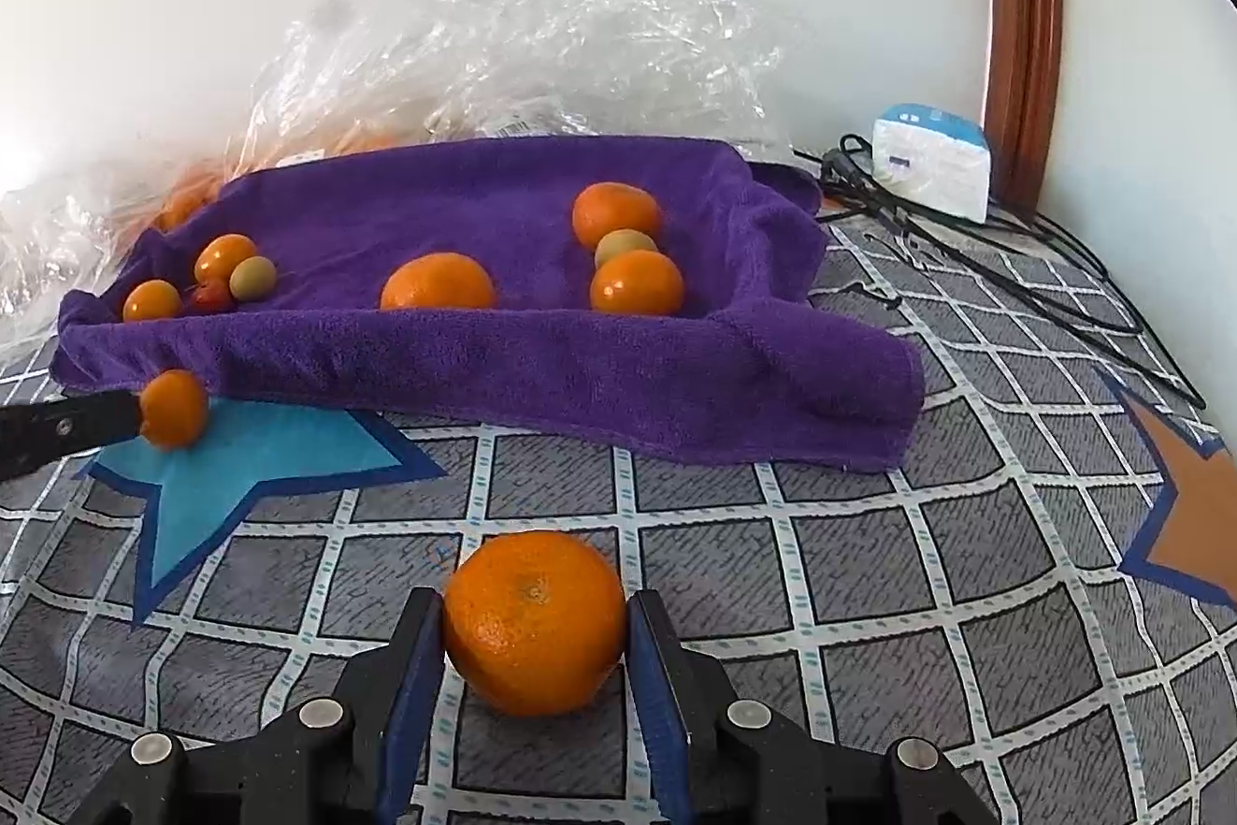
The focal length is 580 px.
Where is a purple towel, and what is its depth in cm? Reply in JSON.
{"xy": [749, 376], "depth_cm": 15.3}
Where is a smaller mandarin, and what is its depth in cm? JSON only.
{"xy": [173, 401], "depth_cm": 18.7}
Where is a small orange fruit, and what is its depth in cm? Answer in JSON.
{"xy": [536, 608], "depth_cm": 10.4}
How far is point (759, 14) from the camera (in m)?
0.297
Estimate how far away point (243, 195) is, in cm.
33.5
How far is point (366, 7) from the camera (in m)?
0.315
